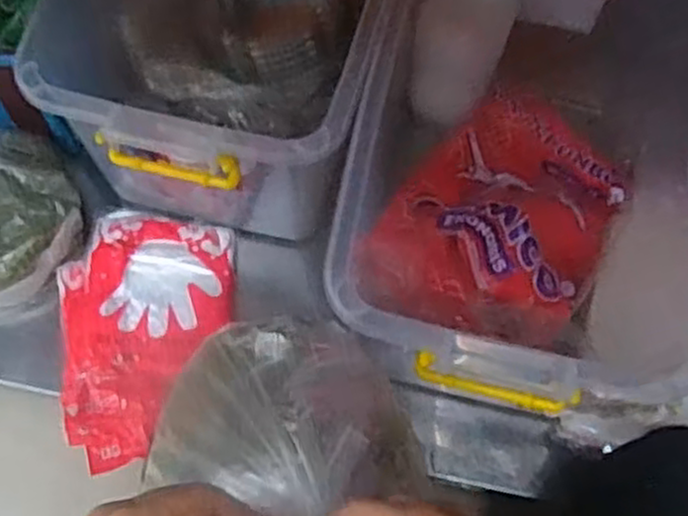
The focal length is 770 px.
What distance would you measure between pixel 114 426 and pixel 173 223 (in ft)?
0.693

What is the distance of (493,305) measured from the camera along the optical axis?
2.167ft

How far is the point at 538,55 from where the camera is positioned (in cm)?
77.6

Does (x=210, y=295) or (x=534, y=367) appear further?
(x=210, y=295)

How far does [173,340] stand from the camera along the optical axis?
74.4 centimetres

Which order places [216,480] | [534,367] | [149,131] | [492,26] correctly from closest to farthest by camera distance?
1. [216,480]
2. [534,367]
3. [149,131]
4. [492,26]

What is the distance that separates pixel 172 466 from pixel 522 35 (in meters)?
0.537

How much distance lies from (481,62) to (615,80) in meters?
0.130

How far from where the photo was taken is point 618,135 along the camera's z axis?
29.98 inches

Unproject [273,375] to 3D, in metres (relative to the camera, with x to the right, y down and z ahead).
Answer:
(-0.044, 0.073, 0.479)

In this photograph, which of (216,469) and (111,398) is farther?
(111,398)

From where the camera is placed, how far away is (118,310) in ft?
2.478

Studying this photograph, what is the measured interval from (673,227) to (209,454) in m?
0.504

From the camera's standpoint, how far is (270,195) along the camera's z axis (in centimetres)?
79.7

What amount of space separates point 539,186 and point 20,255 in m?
0.506

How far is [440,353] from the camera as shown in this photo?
55.8cm

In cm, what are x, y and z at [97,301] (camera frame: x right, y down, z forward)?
(-24.5, 4.4, 76.0)

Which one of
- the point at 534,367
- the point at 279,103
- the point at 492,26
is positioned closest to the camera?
the point at 534,367

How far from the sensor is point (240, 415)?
0.465 m

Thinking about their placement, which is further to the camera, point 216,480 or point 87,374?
point 87,374

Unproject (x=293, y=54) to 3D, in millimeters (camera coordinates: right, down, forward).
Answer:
(-46, -181, 689)

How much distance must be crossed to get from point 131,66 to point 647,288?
0.543m

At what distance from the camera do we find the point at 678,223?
73.9 centimetres
